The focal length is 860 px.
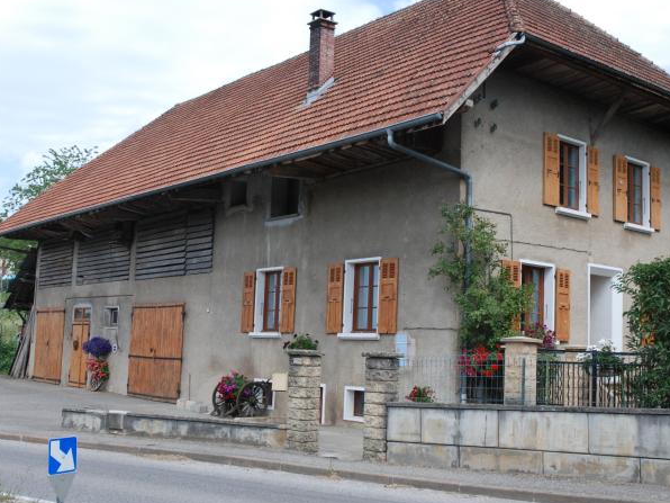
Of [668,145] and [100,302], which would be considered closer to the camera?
[668,145]

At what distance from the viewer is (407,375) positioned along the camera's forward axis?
15.2 m

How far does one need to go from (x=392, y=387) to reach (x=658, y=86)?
845 centimetres

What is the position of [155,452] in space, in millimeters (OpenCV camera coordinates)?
(-2685, 3013, 12760)

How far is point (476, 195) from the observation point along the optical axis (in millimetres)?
15069

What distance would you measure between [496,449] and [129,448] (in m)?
5.55

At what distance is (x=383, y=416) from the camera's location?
12029mm

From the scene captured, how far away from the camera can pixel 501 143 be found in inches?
619

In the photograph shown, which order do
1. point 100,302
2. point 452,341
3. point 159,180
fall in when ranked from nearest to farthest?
1. point 452,341
2. point 159,180
3. point 100,302

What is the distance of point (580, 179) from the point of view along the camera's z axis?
17221 millimetres

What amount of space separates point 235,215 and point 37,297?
39.0 feet

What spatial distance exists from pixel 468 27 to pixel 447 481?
9445mm

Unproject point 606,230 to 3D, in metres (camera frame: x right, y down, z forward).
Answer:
(5.50, -0.43, 17.52)

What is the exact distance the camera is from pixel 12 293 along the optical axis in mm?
30441

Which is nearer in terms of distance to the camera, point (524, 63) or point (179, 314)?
point (524, 63)

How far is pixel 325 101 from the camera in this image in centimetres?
1800

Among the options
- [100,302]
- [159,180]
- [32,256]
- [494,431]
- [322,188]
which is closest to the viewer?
[494,431]

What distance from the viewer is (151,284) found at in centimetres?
2253

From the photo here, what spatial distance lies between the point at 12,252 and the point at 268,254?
1092 inches

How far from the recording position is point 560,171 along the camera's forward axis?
55.8ft

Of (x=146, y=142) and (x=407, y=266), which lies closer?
(x=407, y=266)

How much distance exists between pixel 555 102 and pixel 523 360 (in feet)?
23.2

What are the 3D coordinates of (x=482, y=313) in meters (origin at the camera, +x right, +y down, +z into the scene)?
(2.41, 1.01, 14.03)
